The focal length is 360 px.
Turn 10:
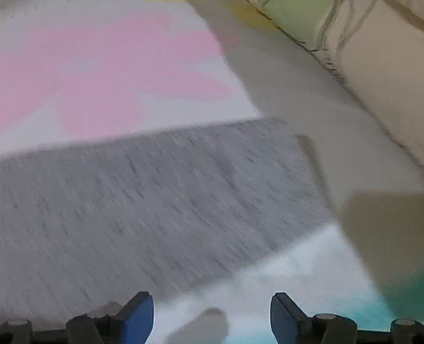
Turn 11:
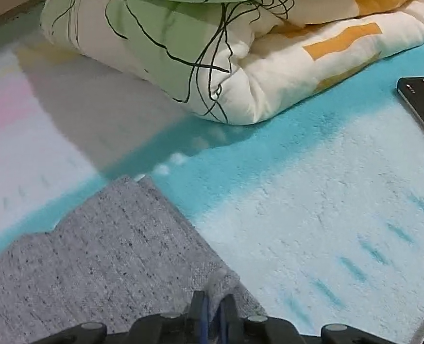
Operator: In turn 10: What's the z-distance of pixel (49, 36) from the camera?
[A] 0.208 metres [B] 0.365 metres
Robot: [B] 0.365 metres
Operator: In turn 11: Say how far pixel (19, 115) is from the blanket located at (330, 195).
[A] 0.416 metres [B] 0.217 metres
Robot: [A] 0.416 metres
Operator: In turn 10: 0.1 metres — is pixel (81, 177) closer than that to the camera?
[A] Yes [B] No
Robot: [B] No
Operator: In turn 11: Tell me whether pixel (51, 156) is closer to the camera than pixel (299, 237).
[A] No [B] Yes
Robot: [A] No
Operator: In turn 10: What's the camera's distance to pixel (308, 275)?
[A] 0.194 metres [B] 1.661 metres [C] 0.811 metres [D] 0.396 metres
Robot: [A] 0.194 metres
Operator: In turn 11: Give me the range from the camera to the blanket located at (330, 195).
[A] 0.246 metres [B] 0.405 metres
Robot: [A] 0.246 metres
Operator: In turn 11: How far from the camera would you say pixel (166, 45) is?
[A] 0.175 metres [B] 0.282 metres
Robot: [B] 0.282 metres
